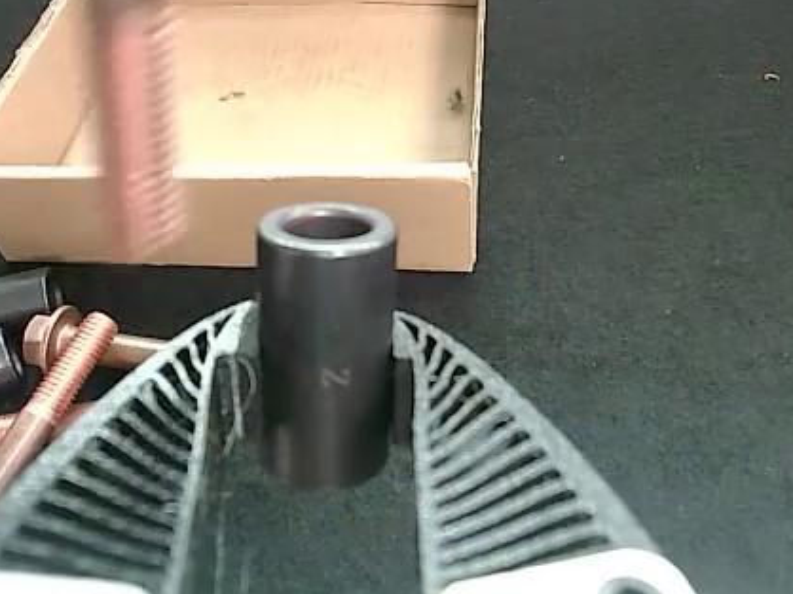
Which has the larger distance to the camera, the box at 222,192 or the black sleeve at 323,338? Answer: The box
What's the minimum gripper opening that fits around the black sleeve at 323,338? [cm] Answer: 1.8 cm
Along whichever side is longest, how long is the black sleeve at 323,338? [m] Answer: 0.040 m
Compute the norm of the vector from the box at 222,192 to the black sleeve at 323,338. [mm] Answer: 144 mm
